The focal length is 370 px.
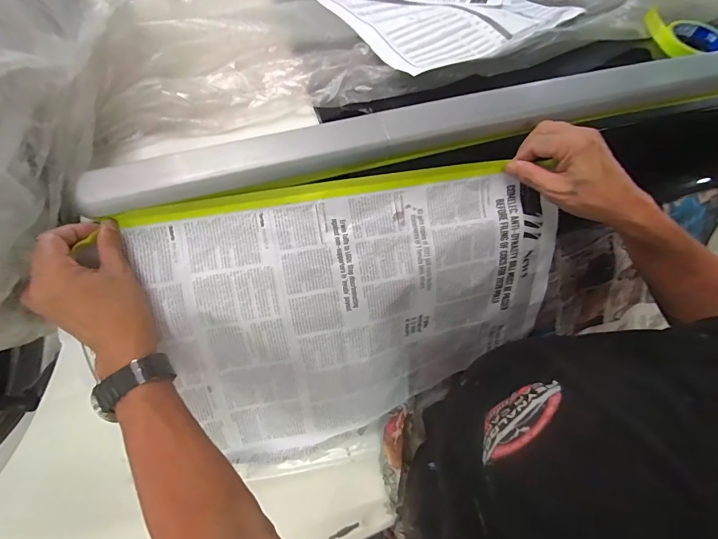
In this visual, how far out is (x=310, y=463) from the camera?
60.4cm

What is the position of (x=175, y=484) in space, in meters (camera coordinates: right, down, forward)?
(-0.145, 0.170, 0.293)

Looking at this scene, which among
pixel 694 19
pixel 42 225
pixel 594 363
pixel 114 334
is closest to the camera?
pixel 594 363

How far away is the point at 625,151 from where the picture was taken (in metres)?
0.650

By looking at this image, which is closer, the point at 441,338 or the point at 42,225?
the point at 42,225

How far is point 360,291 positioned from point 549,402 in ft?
0.732

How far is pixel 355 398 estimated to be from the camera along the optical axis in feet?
1.580

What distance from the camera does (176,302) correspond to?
1.296 feet

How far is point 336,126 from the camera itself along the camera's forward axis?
0.418 m

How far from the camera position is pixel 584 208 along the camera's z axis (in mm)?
377

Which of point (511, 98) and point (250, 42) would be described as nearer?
point (511, 98)

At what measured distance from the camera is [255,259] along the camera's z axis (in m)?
0.410

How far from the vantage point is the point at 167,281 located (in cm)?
39.6

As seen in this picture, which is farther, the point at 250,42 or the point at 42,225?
the point at 250,42

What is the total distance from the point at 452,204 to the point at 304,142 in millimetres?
184

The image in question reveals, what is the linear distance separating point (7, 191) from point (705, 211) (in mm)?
833

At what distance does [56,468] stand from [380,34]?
0.790 m

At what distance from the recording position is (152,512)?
28.1cm

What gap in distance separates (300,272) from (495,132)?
277 millimetres

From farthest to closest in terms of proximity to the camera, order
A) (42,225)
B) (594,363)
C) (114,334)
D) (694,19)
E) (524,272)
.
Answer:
1. (694,19)
2. (524,272)
3. (42,225)
4. (114,334)
5. (594,363)

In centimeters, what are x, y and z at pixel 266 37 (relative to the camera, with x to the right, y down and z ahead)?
(-12.5, -31.6, 50.4)

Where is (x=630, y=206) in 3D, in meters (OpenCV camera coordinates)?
(0.265, -0.061, 0.360)

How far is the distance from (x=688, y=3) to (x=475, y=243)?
53.0 cm
